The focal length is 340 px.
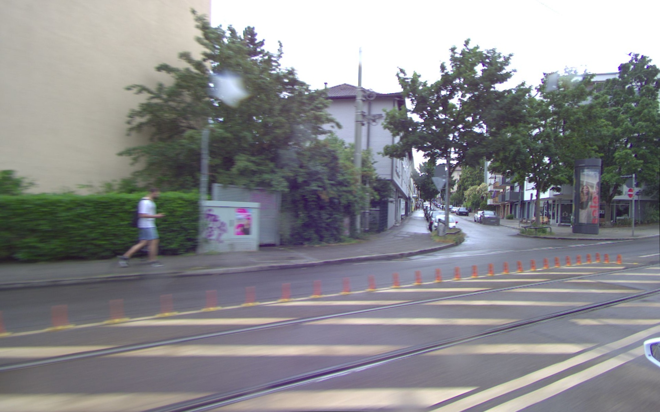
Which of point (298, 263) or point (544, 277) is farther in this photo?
point (298, 263)

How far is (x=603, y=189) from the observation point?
30.8 m

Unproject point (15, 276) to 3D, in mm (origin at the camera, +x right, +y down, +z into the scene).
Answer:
(-6304, 1302, 6729)

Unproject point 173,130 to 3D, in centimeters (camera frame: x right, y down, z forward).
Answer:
(-615, -290, 1306)

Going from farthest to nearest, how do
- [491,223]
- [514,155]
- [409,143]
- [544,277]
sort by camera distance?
1. [491,223]
2. [514,155]
3. [409,143]
4. [544,277]

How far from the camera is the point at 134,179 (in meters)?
11.4

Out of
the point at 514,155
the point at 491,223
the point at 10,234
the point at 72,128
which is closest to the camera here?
the point at 10,234

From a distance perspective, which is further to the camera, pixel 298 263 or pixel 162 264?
pixel 298 263

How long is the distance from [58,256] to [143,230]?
2.65 metres

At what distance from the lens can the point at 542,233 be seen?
2235 centimetres

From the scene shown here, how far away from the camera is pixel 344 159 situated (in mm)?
14947

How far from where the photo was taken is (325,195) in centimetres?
1305

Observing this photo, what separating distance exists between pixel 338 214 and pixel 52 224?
9002mm

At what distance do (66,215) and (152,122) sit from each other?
585 centimetres

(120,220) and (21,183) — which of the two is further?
(21,183)

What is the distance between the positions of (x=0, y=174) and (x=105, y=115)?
411cm

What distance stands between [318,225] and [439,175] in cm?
795

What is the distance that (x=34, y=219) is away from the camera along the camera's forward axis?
26.9 ft

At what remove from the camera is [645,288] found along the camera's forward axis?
6.85 meters

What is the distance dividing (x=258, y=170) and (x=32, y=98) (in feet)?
23.4

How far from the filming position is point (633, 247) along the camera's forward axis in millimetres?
14447

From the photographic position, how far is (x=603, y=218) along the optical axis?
3093 centimetres

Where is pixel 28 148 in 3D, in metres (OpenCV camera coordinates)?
(-9.23, -1.76, 10.26)
